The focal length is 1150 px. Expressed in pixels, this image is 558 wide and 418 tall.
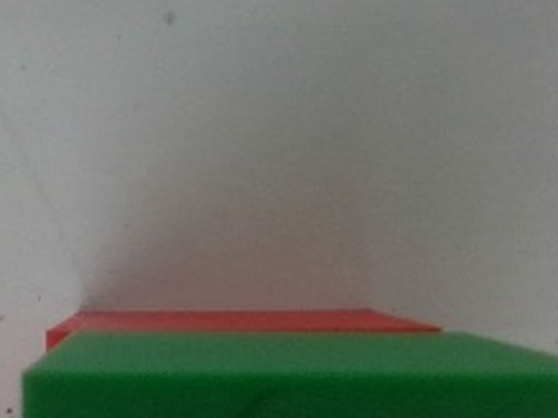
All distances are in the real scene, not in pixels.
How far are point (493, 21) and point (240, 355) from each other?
95 mm

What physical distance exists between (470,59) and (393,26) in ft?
0.046

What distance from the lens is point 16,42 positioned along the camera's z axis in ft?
0.612

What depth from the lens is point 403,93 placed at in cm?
19.4

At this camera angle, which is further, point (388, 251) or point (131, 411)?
point (388, 251)

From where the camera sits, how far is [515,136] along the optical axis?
19.7cm

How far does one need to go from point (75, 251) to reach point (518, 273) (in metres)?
0.074

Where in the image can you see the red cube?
[243,322]

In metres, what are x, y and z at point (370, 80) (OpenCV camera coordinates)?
(0.015, -0.021, 0.194)

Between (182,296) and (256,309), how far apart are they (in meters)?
0.013

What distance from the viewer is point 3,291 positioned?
0.611 ft

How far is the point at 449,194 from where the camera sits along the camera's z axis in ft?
0.641

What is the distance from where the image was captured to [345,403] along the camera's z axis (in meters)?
0.099

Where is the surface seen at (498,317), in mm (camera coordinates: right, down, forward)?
(37, 18, 196)

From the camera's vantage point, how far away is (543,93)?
19.7 centimetres

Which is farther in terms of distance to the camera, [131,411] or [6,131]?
[6,131]

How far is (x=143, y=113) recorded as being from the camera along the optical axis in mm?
189
